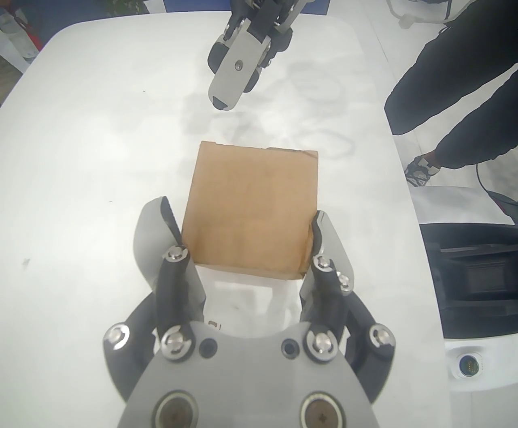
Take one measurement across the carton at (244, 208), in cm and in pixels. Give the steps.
Actual size ≈ 7.9 cm
Endpoints: (187, 202), (313, 217)
Size in pixels = √((313 - 187)² + (217 - 202)²) = 127 px
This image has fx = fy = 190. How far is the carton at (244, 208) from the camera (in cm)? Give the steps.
Depth = focal length × actual size / size in pixels = 190 × 7.9 / 127 = 11.8 cm
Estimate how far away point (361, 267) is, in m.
0.185
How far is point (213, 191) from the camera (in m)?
0.125
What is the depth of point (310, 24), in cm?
32.8
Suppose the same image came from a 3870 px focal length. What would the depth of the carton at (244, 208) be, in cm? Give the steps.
Depth = focal length × actual size / size in pixels = 3870 × 7.9 / 127 = 240.7 cm
